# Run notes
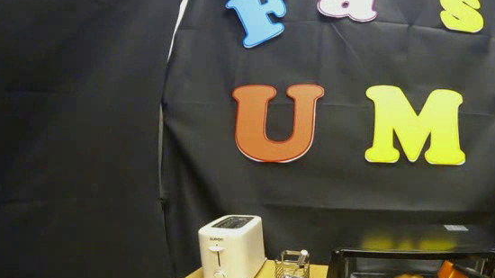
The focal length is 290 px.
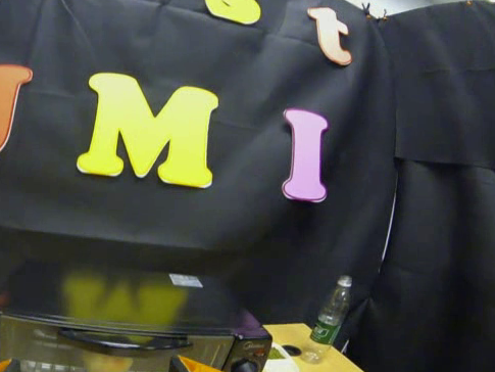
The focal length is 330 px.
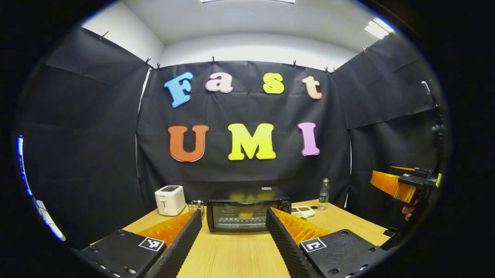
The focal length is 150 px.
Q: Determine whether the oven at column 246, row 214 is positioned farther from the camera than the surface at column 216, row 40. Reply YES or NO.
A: NO
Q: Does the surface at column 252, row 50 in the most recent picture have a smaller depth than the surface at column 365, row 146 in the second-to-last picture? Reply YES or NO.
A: NO
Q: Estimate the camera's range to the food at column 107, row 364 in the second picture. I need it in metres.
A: 0.263 meters
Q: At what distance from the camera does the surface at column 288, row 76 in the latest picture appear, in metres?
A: 1.166 meters
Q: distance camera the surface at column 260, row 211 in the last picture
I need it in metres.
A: 0.473 meters
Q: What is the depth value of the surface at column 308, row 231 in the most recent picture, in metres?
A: 0.081 meters
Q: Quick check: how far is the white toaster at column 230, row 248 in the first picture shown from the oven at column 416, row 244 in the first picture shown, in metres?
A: 0.388 meters
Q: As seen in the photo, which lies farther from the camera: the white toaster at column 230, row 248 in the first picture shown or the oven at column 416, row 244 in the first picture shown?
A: the white toaster
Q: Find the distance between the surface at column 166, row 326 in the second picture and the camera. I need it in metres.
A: 0.291 meters
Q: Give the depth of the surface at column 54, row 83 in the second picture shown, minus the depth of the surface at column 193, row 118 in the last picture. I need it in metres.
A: -0.364 meters
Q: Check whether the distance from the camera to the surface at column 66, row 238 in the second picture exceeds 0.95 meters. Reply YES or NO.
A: NO
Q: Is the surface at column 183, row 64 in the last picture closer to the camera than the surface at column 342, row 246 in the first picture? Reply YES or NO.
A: NO
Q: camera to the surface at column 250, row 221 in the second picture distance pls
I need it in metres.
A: 0.828 meters
